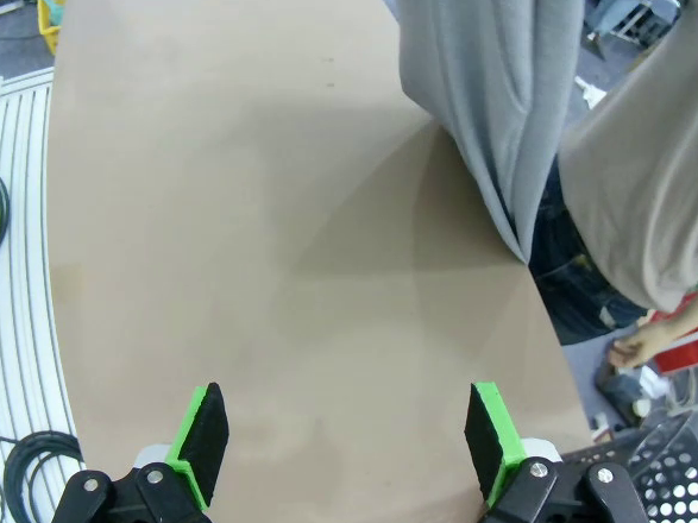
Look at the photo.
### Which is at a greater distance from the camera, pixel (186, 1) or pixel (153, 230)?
pixel (186, 1)

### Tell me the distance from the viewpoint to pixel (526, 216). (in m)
about 0.500 m

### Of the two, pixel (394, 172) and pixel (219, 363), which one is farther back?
pixel (394, 172)

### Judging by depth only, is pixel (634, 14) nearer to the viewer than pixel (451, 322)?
no

